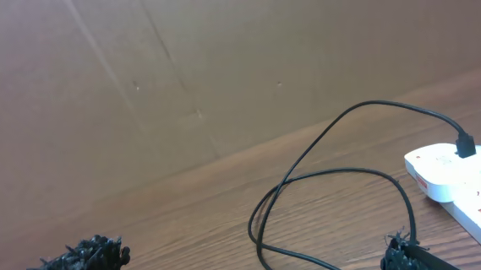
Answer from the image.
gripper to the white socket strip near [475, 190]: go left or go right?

right

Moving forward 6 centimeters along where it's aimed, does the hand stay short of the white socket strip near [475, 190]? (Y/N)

Y

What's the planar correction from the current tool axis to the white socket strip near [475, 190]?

right by 21.7 centimeters, down by 7.5 centimeters

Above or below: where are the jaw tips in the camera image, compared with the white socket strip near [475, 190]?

below

